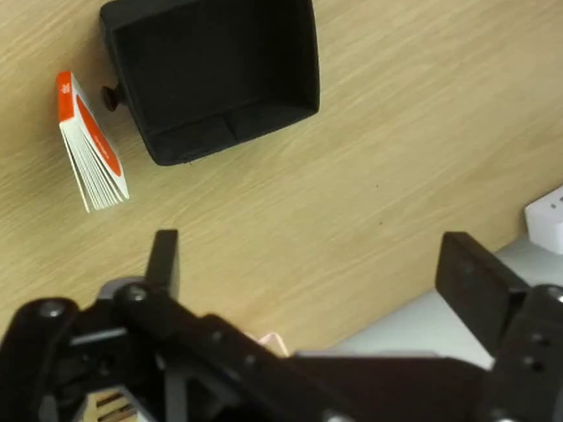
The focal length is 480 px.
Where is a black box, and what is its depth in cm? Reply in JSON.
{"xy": [210, 36], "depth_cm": 44.1}
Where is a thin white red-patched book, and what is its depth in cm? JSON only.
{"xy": [94, 159], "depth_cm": 37.5}
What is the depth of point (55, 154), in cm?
46.7
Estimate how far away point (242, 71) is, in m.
0.47
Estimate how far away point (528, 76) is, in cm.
58.1
